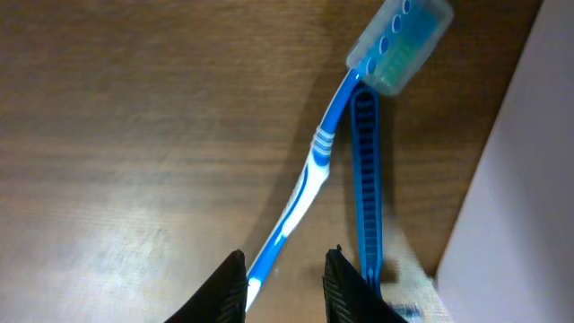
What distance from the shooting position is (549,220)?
0.088m

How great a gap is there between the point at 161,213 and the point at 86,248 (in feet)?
0.172

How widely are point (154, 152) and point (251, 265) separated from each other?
0.075 metres

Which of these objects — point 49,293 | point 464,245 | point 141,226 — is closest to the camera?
point 464,245

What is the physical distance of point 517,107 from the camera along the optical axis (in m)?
0.109

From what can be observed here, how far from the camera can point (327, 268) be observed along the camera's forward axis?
89 millimetres

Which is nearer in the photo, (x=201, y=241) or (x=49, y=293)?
(x=201, y=241)

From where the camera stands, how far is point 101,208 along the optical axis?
0.150 m

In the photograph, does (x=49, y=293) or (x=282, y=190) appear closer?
(x=282, y=190)

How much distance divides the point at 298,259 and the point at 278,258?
0.010 metres

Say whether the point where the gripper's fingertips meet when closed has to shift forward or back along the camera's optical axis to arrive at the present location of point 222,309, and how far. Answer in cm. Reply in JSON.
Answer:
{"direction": "back", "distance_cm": 3.0}

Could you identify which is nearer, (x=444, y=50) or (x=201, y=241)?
(x=444, y=50)

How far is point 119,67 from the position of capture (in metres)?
0.127

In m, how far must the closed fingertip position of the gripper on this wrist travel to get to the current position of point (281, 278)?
0.067

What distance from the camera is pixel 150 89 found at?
12.9 cm

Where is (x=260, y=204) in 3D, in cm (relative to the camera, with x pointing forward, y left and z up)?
(14.2, 1.3, -2.0)

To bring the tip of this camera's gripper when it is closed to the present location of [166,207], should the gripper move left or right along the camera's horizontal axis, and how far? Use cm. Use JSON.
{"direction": "left", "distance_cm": 6.0}

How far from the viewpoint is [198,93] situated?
0.418 feet

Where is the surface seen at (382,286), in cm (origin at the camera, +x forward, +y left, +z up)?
(15.3, -5.0, -6.6)

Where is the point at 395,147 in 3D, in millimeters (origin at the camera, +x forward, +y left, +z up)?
(128, -47, 6)

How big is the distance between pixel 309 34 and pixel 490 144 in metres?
0.088

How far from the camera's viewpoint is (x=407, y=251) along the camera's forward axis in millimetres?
145

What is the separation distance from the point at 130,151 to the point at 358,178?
108mm

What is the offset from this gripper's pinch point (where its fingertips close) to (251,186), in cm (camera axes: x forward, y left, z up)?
(4.4, 1.6, 2.2)

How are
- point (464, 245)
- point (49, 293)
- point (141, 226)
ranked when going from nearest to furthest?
point (464, 245) → point (141, 226) → point (49, 293)

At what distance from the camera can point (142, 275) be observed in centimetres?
16.2

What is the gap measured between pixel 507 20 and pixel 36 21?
0.627 feet
